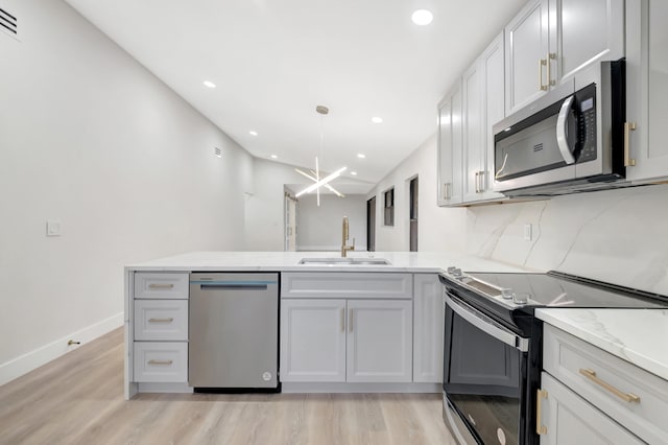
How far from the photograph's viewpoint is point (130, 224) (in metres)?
3.78

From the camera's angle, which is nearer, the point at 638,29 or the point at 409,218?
the point at 638,29

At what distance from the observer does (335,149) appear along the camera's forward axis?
20.7 ft

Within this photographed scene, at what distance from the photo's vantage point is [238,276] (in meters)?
2.12

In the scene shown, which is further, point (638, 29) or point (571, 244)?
point (571, 244)

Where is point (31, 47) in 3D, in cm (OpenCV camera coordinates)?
(-245, -142, 257)

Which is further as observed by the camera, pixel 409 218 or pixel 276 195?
pixel 276 195

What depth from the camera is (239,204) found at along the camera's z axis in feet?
25.9

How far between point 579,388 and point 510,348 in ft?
0.91

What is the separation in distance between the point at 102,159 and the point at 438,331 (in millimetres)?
3652

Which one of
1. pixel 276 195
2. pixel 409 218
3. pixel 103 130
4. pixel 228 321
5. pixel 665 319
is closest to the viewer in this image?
pixel 665 319

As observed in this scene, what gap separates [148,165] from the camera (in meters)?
4.14

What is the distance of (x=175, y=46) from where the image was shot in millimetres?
3338

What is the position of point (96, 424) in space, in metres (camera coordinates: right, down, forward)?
(-1.37, 1.17, 1.83)

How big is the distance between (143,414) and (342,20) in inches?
114

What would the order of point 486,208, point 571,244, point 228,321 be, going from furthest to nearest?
point 486,208
point 228,321
point 571,244

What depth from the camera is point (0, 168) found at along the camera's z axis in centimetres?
232

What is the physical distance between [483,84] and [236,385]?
262cm

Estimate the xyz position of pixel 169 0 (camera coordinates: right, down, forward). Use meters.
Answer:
(-1.34, -1.80, 2.57)

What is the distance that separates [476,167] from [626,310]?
4.31ft

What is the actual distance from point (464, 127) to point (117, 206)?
3.65 metres

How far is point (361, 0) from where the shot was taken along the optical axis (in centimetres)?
203

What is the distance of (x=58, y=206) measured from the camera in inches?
111
